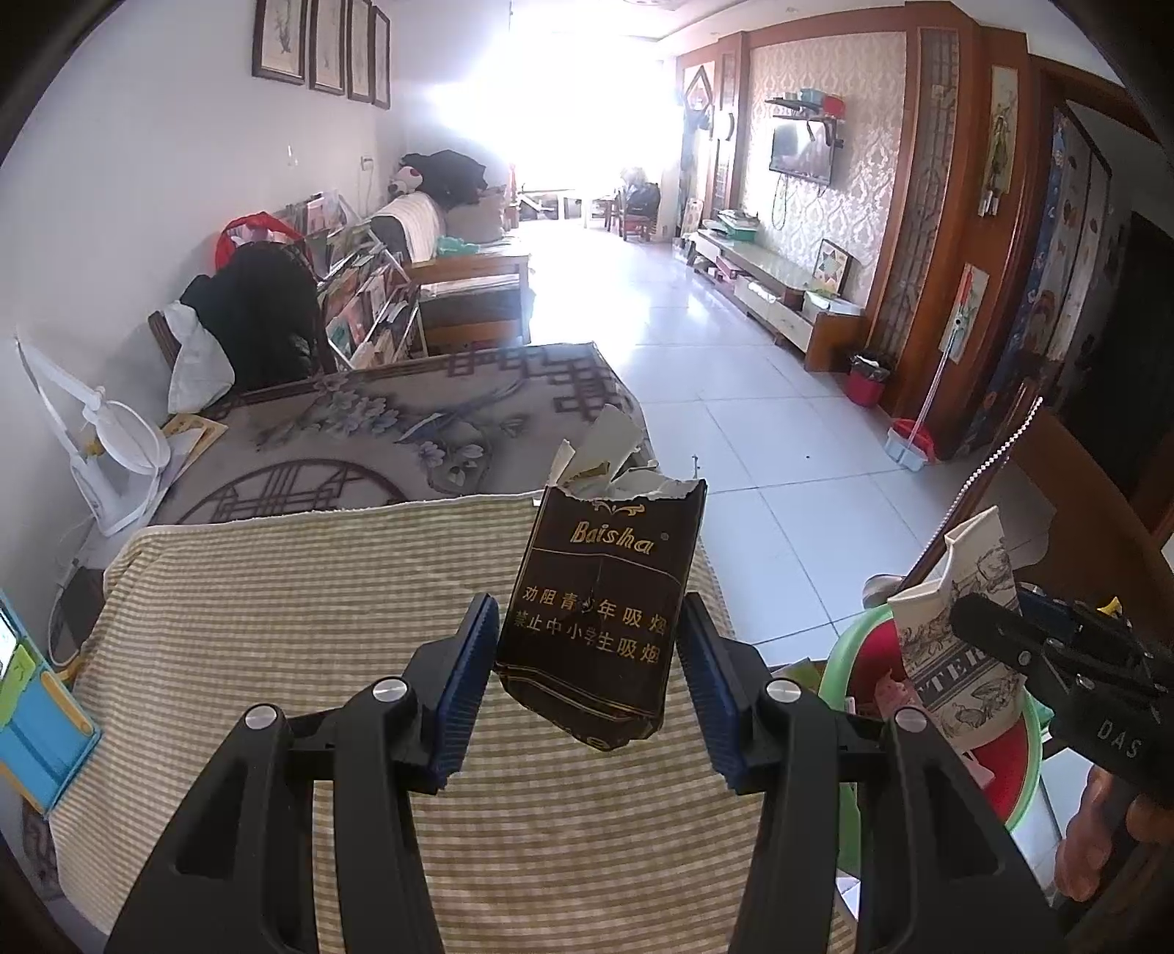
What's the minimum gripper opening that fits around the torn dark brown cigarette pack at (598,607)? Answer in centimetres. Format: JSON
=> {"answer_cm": 4.2}
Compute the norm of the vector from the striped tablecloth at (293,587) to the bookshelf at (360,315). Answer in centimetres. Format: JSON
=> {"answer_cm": 121.1}
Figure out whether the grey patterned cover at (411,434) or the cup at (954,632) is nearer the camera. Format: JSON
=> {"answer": "cup"}
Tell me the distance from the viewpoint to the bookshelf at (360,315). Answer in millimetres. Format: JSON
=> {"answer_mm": 1265}
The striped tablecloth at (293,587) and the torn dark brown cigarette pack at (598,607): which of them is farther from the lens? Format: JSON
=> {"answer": "striped tablecloth"}
